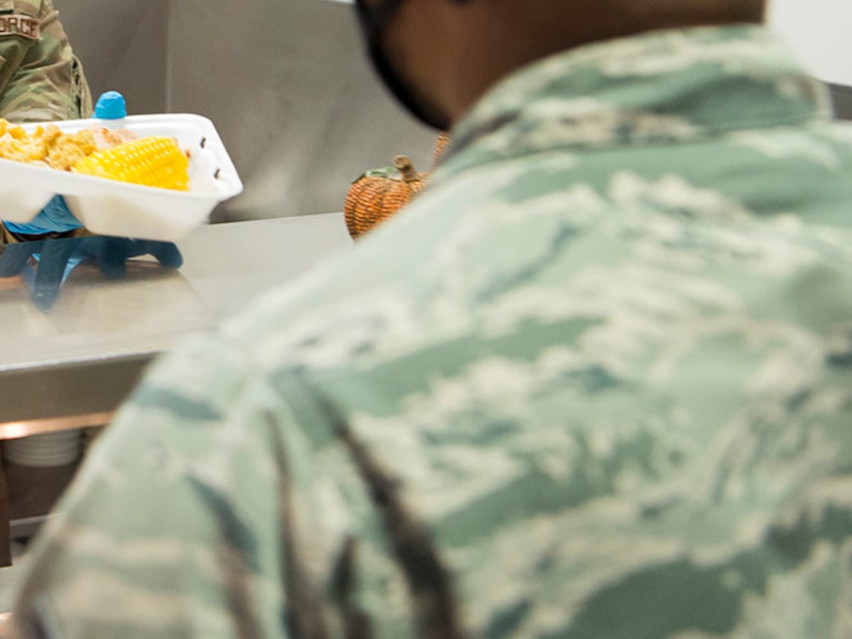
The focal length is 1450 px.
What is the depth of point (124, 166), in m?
1.446
